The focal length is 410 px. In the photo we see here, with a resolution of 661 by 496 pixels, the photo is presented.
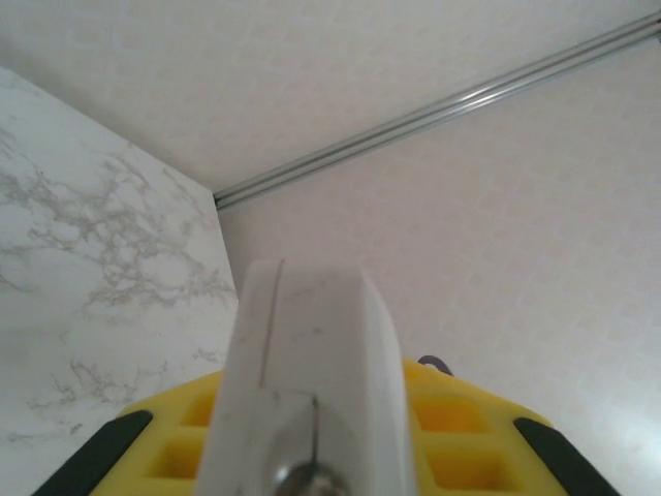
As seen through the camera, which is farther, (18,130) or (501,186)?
(501,186)

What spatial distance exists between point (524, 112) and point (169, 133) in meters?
0.683

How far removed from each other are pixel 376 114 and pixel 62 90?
52.6cm

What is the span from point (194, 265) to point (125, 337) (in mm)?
229

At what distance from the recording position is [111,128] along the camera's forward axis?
59.1cm

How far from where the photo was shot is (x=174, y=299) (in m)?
0.596

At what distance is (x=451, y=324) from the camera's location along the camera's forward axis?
76.7cm

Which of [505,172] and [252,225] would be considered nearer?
[505,172]

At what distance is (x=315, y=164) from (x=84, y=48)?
19.23 inches

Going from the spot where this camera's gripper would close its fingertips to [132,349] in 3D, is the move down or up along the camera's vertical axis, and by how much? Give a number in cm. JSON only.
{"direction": "down", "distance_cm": 9.3}

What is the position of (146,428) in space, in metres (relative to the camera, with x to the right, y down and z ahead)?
(-0.027, 0.027, 0.060)

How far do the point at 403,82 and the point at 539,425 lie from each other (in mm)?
742

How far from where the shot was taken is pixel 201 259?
0.719 meters

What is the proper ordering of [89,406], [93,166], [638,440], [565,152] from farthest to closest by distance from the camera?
[565,152] → [638,440] → [93,166] → [89,406]

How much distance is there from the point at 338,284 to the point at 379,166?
831mm

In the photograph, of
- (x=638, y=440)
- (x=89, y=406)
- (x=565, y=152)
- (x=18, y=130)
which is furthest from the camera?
(x=565, y=152)

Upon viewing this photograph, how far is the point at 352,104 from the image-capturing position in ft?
2.434

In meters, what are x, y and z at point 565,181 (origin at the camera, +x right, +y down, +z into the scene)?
(0.455, -0.125, 0.773)

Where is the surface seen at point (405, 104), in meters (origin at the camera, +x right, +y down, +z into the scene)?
(0.151, -0.280, 0.799)

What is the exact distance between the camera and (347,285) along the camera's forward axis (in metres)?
0.060

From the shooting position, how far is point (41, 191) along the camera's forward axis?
429 mm

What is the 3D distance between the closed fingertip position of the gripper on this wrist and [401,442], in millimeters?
41

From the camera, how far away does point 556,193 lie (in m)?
0.772

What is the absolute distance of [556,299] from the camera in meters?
0.735

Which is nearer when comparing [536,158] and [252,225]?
[536,158]

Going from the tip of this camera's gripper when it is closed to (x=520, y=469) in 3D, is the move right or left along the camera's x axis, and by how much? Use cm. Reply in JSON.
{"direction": "right", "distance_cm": 2.4}

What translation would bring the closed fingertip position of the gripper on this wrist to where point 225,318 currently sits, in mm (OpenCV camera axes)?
(-187, 101, 632)
